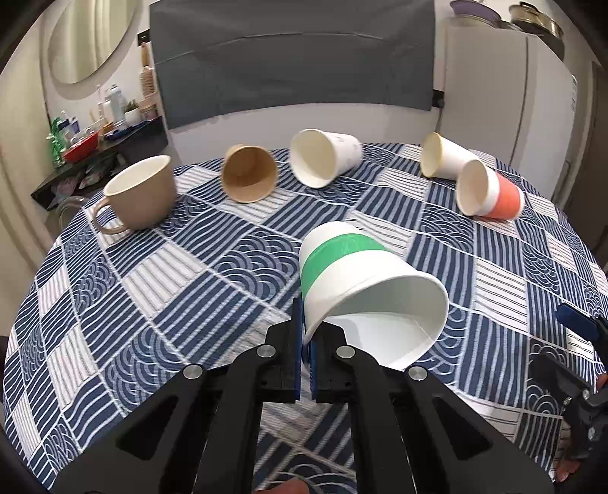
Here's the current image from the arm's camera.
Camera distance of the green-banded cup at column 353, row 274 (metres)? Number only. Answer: 0.093
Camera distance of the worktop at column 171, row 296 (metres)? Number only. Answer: 0.179
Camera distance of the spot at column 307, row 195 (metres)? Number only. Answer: 0.283
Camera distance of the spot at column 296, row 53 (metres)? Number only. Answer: 0.636
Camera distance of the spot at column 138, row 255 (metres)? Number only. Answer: 0.217
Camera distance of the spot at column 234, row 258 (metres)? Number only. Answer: 0.211
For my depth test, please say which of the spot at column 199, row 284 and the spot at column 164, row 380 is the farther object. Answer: spot at column 199, row 284
